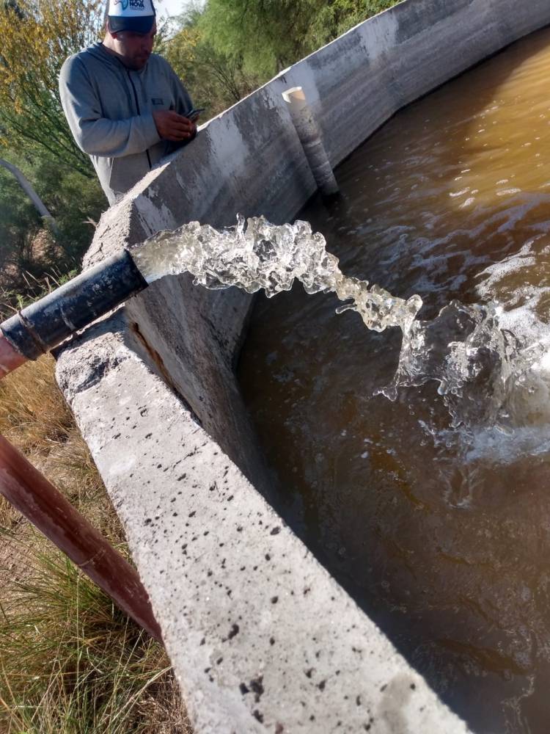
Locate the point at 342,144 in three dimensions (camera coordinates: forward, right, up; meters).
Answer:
(8.83, 1.05, 3.42)

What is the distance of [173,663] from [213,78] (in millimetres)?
20376

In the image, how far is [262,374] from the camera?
4266 millimetres

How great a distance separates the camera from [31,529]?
293cm

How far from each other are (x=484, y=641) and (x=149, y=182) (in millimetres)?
3489

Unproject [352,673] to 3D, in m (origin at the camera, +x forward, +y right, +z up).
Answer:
(1.15, 0.16, -0.62)

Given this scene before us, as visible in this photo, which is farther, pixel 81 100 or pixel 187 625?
pixel 81 100

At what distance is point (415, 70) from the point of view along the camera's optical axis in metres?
10.8

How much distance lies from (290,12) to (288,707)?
17.0 m

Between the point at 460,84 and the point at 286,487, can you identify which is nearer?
the point at 286,487

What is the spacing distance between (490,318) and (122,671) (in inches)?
109

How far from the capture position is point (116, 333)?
8.19 feet

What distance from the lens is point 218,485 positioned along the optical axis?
1671 millimetres

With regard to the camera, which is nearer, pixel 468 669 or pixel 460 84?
pixel 468 669

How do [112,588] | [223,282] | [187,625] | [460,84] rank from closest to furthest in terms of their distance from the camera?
[187,625] → [112,588] → [223,282] → [460,84]

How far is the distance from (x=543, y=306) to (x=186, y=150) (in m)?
3.18

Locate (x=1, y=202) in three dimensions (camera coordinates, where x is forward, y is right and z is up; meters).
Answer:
(13.34, -6.37, 3.84)

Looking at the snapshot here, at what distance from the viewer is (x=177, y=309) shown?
3689 millimetres

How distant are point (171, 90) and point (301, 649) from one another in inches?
167

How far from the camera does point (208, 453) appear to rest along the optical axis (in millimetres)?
1793

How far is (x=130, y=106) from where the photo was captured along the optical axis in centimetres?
415

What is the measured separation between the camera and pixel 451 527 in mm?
2574

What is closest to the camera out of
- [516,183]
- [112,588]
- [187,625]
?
[187,625]
